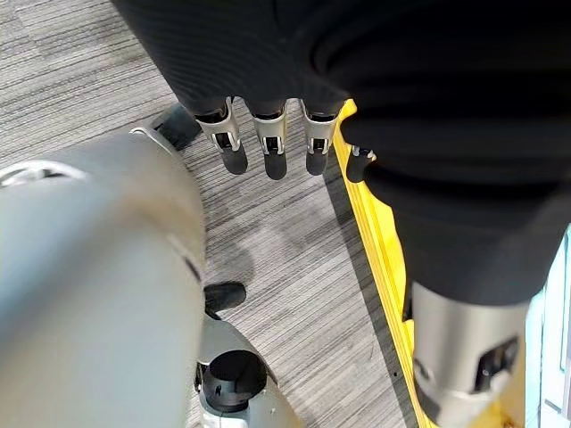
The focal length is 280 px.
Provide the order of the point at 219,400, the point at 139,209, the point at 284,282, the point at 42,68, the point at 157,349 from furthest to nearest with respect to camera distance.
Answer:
1. the point at 284,282
2. the point at 42,68
3. the point at 219,400
4. the point at 139,209
5. the point at 157,349

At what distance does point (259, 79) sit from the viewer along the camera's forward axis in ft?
0.249

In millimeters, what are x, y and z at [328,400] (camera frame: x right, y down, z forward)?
(112, 513, 844)

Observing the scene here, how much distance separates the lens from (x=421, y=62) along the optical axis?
0.047 metres

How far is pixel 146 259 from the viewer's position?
150 millimetres

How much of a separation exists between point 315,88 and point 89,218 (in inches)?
5.09

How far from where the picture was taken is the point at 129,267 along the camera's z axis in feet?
0.454

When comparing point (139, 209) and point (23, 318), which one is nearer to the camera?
point (23, 318)

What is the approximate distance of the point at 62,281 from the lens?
0.363 ft

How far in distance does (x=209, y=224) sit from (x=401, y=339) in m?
0.501

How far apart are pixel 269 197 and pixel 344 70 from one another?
0.604 m

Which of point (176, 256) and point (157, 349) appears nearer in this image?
point (157, 349)

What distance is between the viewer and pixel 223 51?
0.218 ft

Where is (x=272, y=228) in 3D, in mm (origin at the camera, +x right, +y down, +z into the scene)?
(-46, -4, 674)

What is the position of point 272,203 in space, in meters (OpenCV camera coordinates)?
(-0.045, -0.063, 0.661)

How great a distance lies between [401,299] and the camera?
58.1 centimetres

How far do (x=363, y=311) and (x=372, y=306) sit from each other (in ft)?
0.114

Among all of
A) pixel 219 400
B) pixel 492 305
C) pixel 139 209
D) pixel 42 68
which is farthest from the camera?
pixel 42 68

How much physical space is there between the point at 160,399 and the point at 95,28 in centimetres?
59.7

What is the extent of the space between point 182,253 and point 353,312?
730 mm

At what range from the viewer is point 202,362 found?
1.153 feet

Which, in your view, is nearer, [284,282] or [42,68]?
[42,68]

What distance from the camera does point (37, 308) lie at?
0.326 ft
